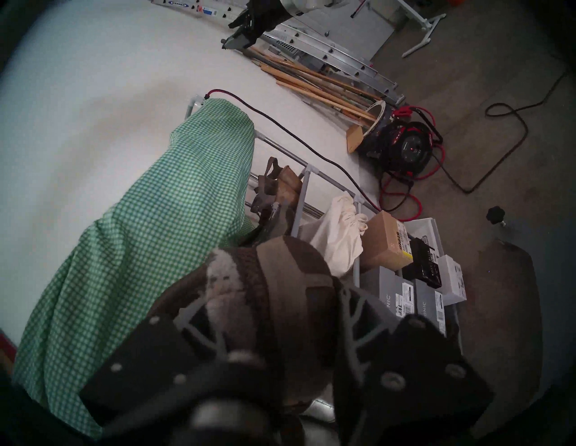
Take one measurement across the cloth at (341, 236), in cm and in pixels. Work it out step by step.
Physical size ≈ 12.8 cm
Edge pixels: (323, 215), (358, 256)
Size in the image = √((358 - 323)² + (256 - 215)²) = 54 px
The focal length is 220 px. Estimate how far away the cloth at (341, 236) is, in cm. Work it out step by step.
Depth = focal length × physical size / size in the image = 220 × 12.8 / 54 = 52.1 cm
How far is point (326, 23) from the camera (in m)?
2.790
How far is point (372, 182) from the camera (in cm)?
147.4
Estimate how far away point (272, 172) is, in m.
0.639
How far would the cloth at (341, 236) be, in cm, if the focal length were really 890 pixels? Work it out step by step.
Depth = focal length × physical size / size in the image = 890 × 12.8 / 54 = 211.0 cm
